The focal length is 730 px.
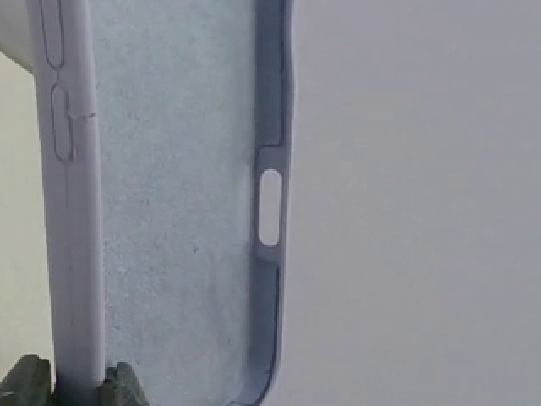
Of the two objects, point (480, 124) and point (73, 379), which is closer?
point (73, 379)

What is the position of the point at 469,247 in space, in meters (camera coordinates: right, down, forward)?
(0.185, 0.046, 0.764)

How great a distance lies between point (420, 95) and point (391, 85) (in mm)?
30

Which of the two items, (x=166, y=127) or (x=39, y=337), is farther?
(x=39, y=337)

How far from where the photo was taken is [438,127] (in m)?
0.795

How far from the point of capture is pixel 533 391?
0.726 metres

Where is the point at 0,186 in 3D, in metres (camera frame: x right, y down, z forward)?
(-0.240, -0.017, 0.629)

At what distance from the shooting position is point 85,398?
0.121 metres

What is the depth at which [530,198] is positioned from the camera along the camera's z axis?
2.507 ft

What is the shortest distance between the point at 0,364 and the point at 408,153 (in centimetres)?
46.4

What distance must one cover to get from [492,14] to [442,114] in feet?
0.352

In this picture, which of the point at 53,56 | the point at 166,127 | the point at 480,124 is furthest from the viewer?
the point at 480,124

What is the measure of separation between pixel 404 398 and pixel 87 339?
66.5cm

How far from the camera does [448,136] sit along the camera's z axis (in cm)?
79.1

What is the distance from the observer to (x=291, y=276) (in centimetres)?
78.9

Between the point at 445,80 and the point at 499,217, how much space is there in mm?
148

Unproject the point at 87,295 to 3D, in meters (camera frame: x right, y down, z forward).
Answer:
(-0.030, 0.015, 0.118)

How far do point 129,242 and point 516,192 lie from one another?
66.9 centimetres

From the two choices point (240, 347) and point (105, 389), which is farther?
point (240, 347)

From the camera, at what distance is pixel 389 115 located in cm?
80.6

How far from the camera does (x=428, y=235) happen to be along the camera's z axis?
77.3 cm

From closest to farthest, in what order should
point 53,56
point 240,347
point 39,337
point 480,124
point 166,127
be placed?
point 53,56 → point 166,127 → point 240,347 → point 39,337 → point 480,124

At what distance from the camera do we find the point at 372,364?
29.72 inches
